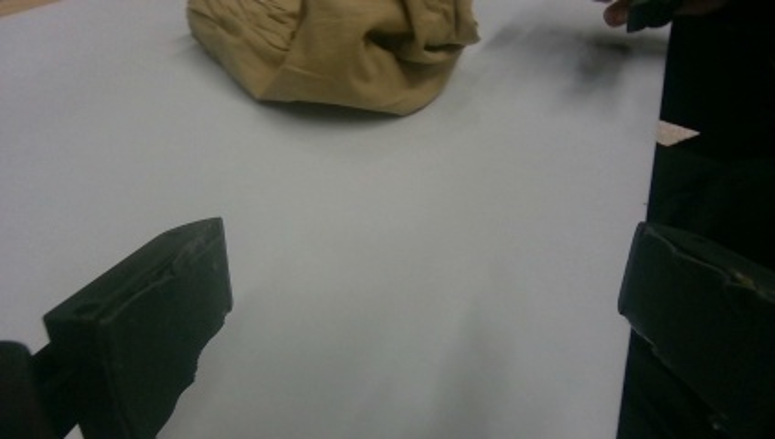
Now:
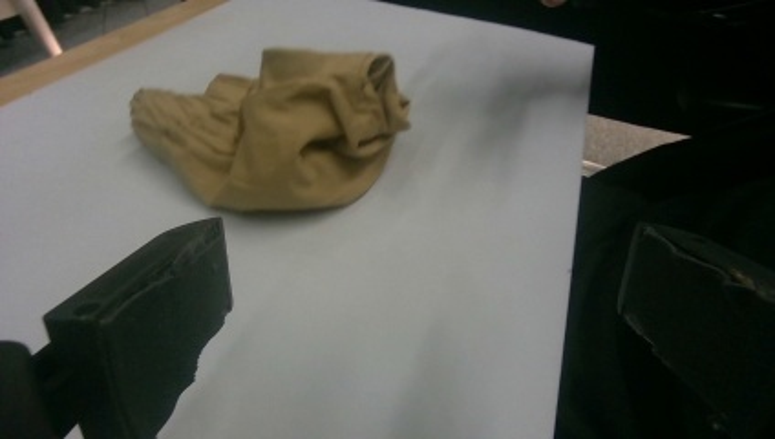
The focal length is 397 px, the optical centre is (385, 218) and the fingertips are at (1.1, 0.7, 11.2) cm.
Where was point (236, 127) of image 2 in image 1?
[294, 22]
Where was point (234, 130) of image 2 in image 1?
[291, 28]
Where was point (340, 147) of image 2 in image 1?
[404, 48]
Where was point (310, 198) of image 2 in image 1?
[368, 95]
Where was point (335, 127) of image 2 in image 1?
[403, 19]
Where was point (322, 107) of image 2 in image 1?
out of view
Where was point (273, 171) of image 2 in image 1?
[333, 54]
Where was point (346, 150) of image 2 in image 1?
[410, 53]
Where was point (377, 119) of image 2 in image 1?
[447, 22]
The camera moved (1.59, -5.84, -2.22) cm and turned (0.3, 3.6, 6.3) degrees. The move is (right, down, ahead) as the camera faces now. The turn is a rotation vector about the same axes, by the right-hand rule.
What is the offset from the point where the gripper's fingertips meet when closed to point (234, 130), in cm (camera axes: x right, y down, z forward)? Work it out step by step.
Same point in image 1: (291, 28)
Lens distortion: small
Without the rotation = (291, 28) rotated by (-0.3, -3.6, -6.3) degrees = (244, 40)
Parallax in y = 40 − 130 = -90 px
Pixels from centre = 40 − 218 = -178 px
Depth = (focal length × move down − pixels from centre × move ahead) ÷ parallax = (397 × (-5.84) − (-178) × (-2.22)) ÷ (-90) = (-2318.48 − 395.16) ÷ (-90) = -2713.64 ÷ (-90) = 30.2 cm
Right of the camera = (x − centre x) × depth ÷ focal length = (234 − 385) × 30.2 ÷ 397 = -11.5 cm
Down from the camera = (y − centre y) × depth ÷ focal length = (130 − 218) × 30.2 ÷ 397 = -6.7 cm
From the fingertips = (right, down, depth) − fingertips = (-11.5, -6.7, 30.2) − (1.1, 0.7, 11.2) = (-12.6, -7.4, 19.0) cm
If I closed now, would that point be between the fingertips? no
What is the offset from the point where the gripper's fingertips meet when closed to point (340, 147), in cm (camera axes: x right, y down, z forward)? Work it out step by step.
Same point in image 1: (404, 48)
Lens distortion: small
Without the rotation = (404, 48) rotated by (-0.3, -3.6, -6.3) degrees = (360, 51)
Parallax in y = 51 − 147 = -96 px
Pixels from centre = 51 − 218 = -167 px
Depth = (focal length × move down − pixels from centre × move ahead) ÷ parallax = (397 × (-5.84) − (-167) × (-2.22)) ÷ (-96) = (-2318.48 − 370.74) ÷ (-96) = -2689.22 ÷ (-96) = 28.0 cm
Right of the camera = (x − centre x) × depth ÷ focal length = (340 − 385) × 28.0 ÷ 397 = -3.2 cm
Down from the camera = (y − centre y) × depth ÷ focal length = (147 − 218) × 28.0 ÷ 397 = -5.0 cm
From the fingertips = (right, down, depth) − fingertips = (-3.2, -5.0, 28.0) − (1.1, 0.7, 11.2) = (-4.3, -5.7, 16.8) cm
If I closed now, would that point be between the fingertips? no
